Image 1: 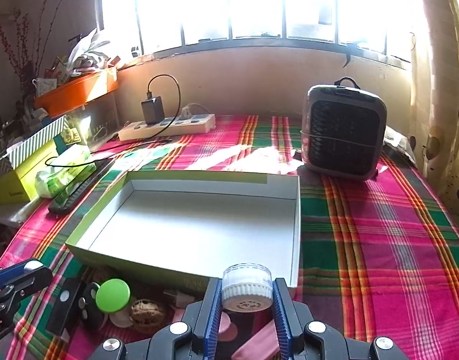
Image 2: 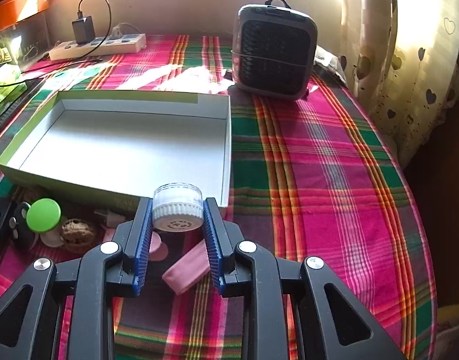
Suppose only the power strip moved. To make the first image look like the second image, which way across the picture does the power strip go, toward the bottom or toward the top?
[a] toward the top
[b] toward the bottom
a

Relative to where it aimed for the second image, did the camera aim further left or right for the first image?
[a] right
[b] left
b

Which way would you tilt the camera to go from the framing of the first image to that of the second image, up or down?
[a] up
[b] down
b

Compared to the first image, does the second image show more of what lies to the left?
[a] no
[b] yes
a

